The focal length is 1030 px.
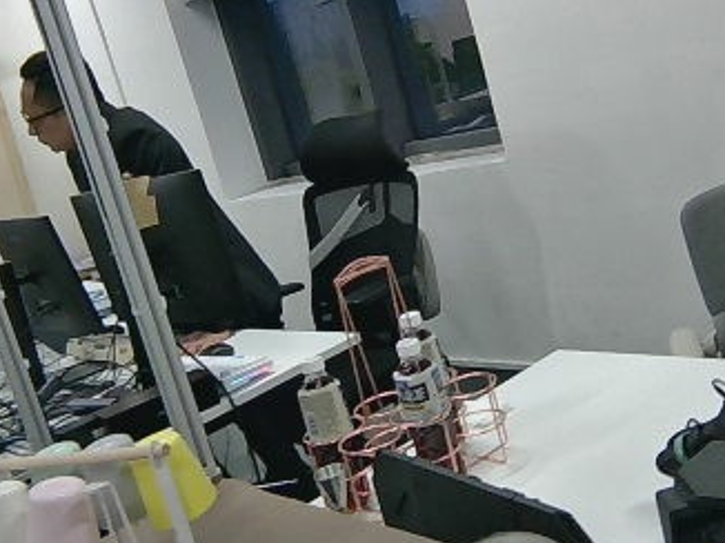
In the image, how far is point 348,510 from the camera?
4.379ft

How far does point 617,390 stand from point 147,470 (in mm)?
776

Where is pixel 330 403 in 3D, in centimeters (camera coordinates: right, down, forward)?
(-4.3, 17.8, 139.4)

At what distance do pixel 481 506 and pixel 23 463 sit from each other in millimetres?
499

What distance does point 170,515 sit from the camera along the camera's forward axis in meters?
1.075

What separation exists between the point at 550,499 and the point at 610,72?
6.486 feet

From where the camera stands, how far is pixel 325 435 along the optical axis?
1397mm

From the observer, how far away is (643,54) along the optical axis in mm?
2880

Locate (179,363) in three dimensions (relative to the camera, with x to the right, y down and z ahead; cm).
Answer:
(-24.0, 12.1, 137.0)

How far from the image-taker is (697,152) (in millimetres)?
2861

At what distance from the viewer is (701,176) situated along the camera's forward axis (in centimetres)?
288.0

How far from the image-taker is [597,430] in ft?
4.716

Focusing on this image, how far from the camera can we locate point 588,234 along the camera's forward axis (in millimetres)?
3264

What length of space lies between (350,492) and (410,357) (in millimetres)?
192

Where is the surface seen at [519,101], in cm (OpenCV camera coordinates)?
(50.8, -55.1, 329.3)

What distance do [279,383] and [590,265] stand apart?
1.464 meters

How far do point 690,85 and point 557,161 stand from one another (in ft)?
1.837

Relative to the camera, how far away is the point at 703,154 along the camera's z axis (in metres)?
2.851
